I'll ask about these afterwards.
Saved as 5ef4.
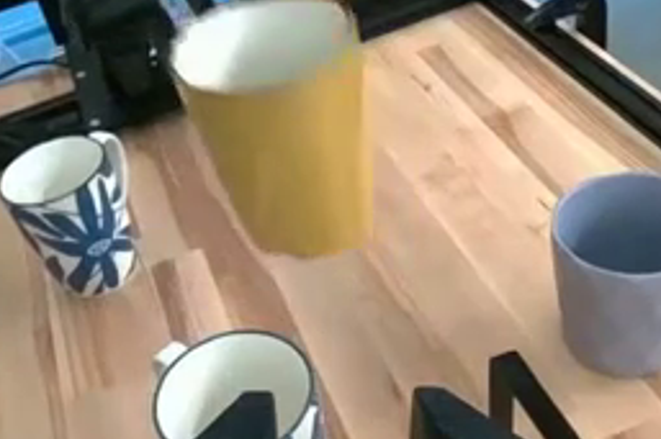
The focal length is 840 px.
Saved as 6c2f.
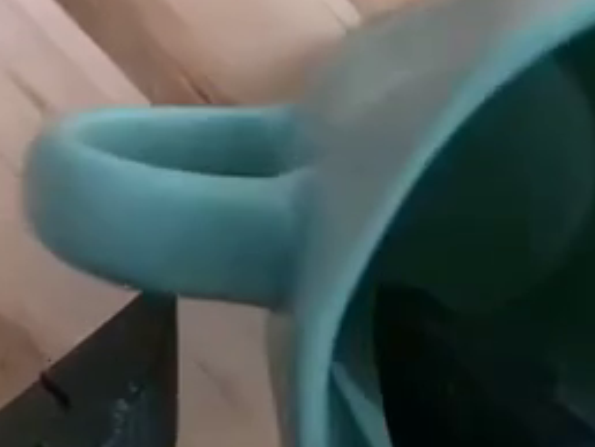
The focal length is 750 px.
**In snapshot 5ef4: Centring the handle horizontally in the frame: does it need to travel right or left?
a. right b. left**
a.

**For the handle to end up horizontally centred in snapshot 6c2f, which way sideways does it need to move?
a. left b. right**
b.

